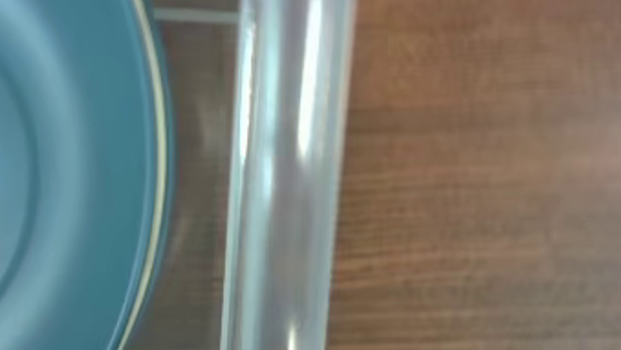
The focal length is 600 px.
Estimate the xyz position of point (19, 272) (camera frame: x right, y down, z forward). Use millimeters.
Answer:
(-93, 31, 183)

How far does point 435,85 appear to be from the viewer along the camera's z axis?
196 millimetres

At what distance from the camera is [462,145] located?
19.8 centimetres

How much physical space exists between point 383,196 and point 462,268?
1.42 inches

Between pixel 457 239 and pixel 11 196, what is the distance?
0.477ft

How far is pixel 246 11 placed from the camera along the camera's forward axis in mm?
192

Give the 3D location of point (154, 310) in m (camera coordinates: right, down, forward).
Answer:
(-0.053, 0.046, 0.199)

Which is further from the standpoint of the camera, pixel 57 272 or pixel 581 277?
pixel 581 277

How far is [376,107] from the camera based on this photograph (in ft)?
0.642

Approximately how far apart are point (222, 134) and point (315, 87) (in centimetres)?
3.4

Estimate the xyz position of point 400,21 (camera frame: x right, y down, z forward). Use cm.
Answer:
(2.8, -4.9, 19.3)

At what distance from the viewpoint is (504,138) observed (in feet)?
0.651

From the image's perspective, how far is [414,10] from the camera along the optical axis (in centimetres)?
19.3

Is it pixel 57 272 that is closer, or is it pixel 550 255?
pixel 57 272

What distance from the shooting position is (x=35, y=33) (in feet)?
0.575

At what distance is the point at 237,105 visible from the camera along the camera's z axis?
195mm

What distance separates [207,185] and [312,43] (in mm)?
58

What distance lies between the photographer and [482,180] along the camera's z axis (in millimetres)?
199

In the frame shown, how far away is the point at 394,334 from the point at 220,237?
68 millimetres
